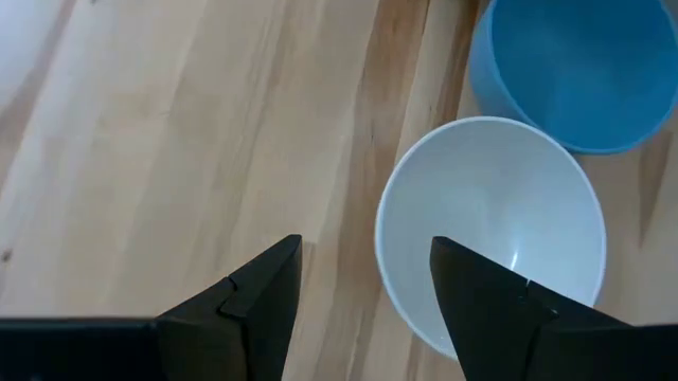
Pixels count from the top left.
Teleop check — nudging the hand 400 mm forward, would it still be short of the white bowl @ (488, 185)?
No.
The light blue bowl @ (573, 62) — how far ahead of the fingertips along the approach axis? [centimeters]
Still 21.8 cm.
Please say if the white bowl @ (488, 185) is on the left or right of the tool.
I'd say right.
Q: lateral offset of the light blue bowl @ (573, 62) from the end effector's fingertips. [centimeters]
18.9 cm right, roughly.
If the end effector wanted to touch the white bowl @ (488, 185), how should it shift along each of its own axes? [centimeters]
Move 10.6 cm right, 3.1 cm down and 16.1 cm forward.
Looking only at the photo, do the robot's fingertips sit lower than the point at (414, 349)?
No.
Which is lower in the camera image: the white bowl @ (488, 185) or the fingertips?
In the camera image, the fingertips appear lower than the white bowl @ (488, 185).
